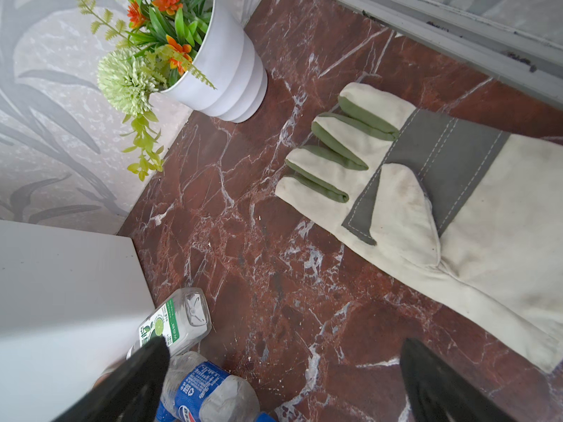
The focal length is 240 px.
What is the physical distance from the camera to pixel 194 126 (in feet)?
1.465

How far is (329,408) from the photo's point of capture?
0.223 m

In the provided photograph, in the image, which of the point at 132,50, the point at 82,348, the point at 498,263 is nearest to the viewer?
the point at 498,263

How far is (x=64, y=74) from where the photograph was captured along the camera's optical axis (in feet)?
1.225

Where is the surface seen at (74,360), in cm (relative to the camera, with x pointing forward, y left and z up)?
(34.5, 30.4, -20.5)

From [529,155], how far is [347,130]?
0.455 ft

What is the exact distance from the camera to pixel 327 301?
0.797ft

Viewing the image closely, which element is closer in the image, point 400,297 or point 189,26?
point 400,297

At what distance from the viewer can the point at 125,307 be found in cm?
37.8

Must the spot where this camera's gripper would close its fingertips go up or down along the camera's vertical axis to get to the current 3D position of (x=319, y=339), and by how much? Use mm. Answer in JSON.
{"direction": "down", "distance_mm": 71}

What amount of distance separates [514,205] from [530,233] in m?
0.020

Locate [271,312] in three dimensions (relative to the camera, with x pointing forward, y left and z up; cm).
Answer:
(27.9, 1.2, -11.2)

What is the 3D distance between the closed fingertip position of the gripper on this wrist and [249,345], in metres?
0.222

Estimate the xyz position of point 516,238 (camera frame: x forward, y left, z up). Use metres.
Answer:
(0.167, -0.165, -0.018)

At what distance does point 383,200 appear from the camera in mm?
213

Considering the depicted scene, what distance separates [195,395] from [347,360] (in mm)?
163

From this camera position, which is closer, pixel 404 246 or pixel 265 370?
pixel 404 246

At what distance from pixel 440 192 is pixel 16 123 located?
599 mm

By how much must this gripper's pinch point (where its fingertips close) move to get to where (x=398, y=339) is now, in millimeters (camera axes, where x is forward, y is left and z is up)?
(107, -100, -51)

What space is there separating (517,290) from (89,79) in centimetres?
58.7

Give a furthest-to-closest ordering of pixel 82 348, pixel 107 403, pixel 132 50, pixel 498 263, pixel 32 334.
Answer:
pixel 82 348 → pixel 32 334 → pixel 132 50 → pixel 498 263 → pixel 107 403

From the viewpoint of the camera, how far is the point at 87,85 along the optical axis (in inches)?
15.61

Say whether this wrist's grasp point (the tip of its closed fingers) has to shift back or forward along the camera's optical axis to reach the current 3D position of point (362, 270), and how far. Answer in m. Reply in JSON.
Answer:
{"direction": "forward", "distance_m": 0.134}

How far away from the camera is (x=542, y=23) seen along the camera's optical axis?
212 mm

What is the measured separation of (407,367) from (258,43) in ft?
1.411

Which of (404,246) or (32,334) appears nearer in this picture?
(404,246)

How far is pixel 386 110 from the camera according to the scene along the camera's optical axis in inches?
9.07
